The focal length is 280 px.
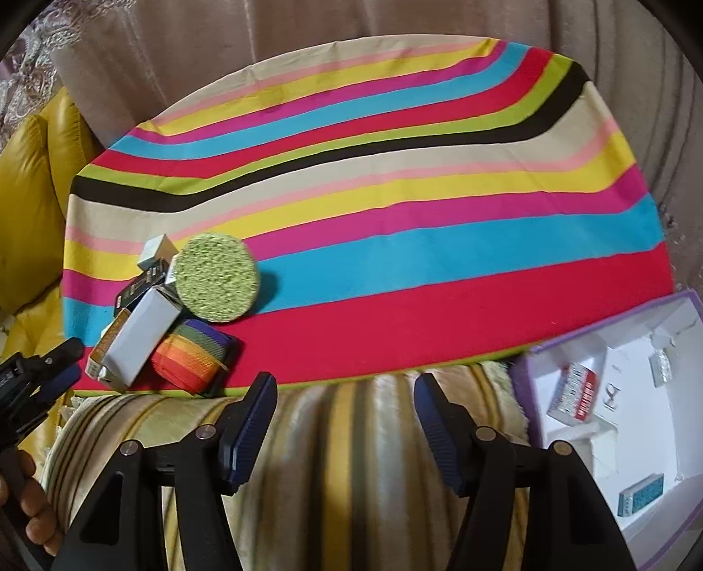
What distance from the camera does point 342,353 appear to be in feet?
0.650

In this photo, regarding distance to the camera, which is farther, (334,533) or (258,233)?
(258,233)

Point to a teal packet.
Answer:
(641,492)

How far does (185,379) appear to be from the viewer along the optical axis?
17.2 centimetres

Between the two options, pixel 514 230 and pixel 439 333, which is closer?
pixel 439 333

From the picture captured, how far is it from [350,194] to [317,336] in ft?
0.572

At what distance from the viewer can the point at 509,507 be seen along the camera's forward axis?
39mm

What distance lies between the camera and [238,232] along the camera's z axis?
1.021 feet

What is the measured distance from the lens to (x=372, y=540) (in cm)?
7.6

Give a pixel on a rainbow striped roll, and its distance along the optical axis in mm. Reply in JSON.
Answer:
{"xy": [194, 355], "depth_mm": 183}

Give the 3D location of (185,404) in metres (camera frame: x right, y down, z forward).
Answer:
(-0.122, 0.086, 0.167)

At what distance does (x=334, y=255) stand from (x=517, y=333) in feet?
0.555

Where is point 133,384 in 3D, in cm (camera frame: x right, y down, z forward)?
(-22.2, 9.7, 20.9)

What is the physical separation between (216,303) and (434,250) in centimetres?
19.4

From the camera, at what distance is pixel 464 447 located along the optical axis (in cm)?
6.3

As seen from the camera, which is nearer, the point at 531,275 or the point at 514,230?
the point at 531,275

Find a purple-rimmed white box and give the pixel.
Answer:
(696, 307)

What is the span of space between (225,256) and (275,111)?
0.436m

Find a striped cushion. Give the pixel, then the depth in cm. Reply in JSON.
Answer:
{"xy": [349, 444], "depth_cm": 11.7}

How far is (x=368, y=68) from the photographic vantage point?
17.64 inches

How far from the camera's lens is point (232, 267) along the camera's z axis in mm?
213
